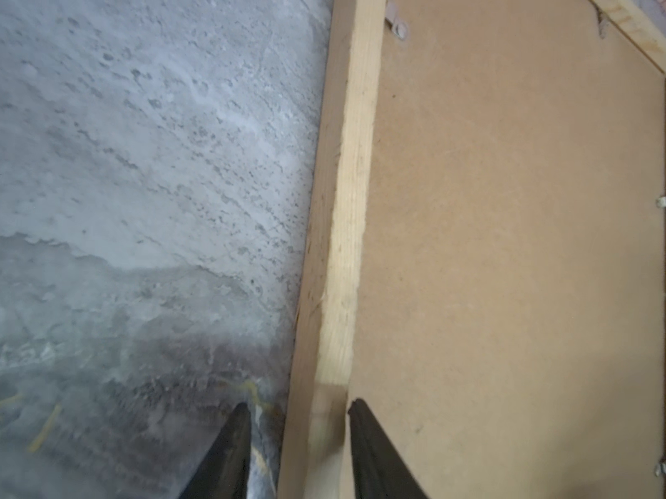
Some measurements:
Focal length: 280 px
(1) Depth estimate for the spot at pixel (429, 173), please.
Solution: 14.2 centimetres
(2) Which is further off, the spot at pixel (406, 112) or the spot at pixel (611, 215)?
Solution: the spot at pixel (611, 215)
(3) Could you estimate how far the spot at pixel (9, 181) is from the camera?
Solution: 6.9 centimetres
(4) what is distance between the spot at pixel (611, 215) and the spot at pixel (429, 173)
Solution: 16.6 centimetres
(5) Give me the range from the camera to the spot at pixel (368, 438).
Solution: 7.6 centimetres
